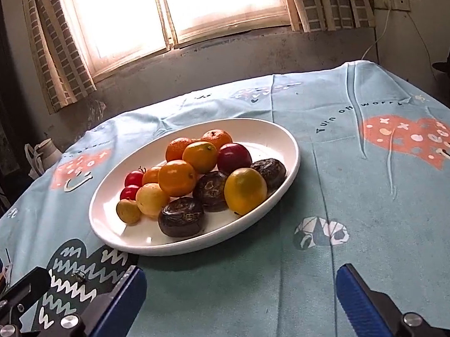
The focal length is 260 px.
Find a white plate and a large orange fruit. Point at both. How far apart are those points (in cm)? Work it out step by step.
White plate: at (266, 139), depth ≈ 33.1 cm
Large orange fruit: at (175, 177), depth ≈ 24.5 cm
Offset across the image ≈ 11.2 cm
Depth offset = 33.1 - 24.5 = 8.6 cm
Distance = √(offset across the image² + depth offset²) = √(11.2² + 8.6²) = 14.1 cm
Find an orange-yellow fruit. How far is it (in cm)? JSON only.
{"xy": [175, 148], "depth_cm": 30.8}
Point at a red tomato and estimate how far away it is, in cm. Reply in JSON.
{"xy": [129, 192], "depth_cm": 28.0}
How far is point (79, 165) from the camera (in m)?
0.456
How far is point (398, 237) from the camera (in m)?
0.170
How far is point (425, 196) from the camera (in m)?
0.189
